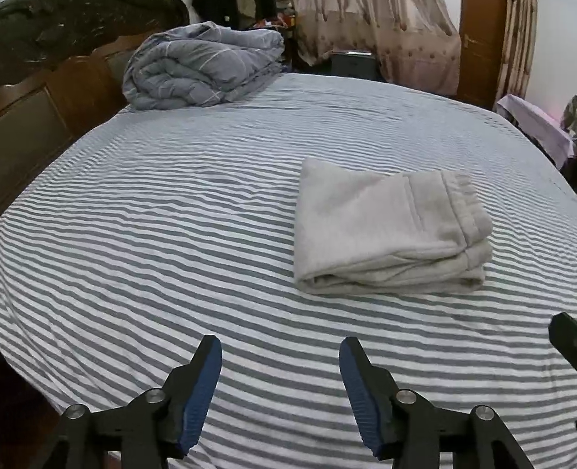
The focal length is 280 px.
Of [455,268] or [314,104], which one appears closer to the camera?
[455,268]

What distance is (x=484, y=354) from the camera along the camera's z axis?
26.5 centimetres

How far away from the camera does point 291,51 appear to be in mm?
3016

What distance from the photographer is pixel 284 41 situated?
277.2 cm

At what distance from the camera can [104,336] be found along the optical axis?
0.956 ft

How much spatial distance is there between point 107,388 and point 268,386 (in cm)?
19.7

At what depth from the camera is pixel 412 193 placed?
0.41 metres

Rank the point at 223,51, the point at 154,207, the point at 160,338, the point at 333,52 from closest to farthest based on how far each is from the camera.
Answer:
the point at 160,338, the point at 154,207, the point at 223,51, the point at 333,52

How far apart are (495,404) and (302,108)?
0.92 m

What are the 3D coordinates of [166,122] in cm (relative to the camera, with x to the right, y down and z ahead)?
(-40.2, -39.0, 83.3)

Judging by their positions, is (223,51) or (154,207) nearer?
(154,207)

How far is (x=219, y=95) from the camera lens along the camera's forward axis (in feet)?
3.07

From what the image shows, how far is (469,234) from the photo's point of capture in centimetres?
32.3

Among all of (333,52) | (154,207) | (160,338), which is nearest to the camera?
(160,338)

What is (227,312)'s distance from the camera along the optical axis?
316 mm

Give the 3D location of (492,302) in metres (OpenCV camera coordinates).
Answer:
(0.296, 0.087, 0.319)

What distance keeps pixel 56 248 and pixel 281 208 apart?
1.487ft

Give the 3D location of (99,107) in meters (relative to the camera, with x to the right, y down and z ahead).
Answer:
(-0.838, -0.608, 0.970)

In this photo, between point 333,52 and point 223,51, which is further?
point 333,52

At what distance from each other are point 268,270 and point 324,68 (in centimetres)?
351.6

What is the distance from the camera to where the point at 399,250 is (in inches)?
13.06

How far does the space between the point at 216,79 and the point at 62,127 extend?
0.66 metres

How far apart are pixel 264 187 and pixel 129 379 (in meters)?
0.38
